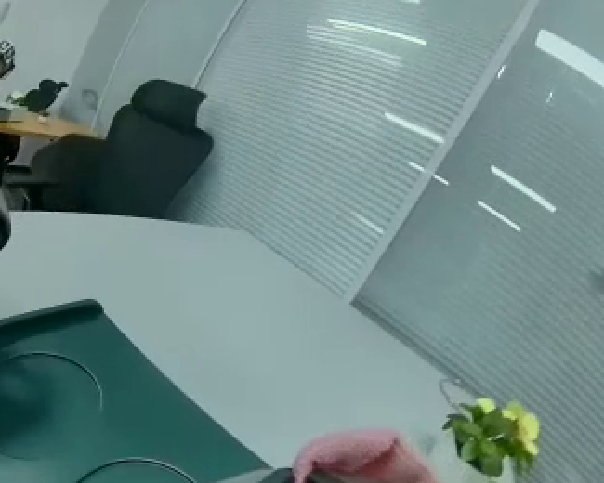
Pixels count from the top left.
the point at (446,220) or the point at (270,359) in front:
the point at (270,359)
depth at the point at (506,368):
56.9 cm
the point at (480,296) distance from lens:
63.4 cm
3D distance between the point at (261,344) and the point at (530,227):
68.8 cm
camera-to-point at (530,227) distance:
59.5 cm
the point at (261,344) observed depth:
39.1 cm
